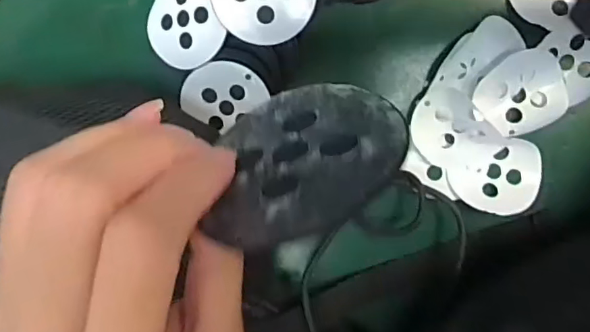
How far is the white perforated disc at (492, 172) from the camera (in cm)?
34.6
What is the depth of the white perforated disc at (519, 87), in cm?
33.7
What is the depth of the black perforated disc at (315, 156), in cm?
14.3
